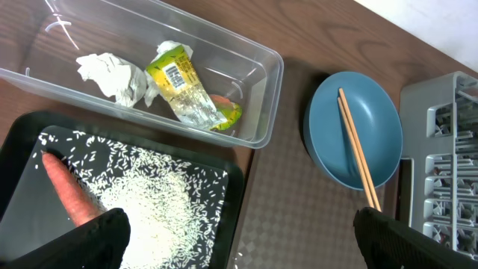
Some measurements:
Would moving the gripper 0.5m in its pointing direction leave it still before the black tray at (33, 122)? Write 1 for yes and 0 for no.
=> 0
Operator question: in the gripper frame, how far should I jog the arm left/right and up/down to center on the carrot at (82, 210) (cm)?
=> Left 18.2cm and down 12.8cm.
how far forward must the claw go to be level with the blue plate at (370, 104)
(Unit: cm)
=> 36.7cm.
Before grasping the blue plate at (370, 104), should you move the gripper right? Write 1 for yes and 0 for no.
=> 1
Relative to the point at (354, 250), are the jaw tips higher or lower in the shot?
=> Higher.
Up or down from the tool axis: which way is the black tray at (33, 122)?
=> Down.
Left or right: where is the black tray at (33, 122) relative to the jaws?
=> Left.
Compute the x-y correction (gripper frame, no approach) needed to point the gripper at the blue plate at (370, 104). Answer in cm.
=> Right 24.6cm and down 7.7cm.
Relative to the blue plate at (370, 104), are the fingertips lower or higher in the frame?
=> Lower.
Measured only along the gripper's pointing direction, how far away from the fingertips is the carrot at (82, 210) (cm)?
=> 14.0cm.
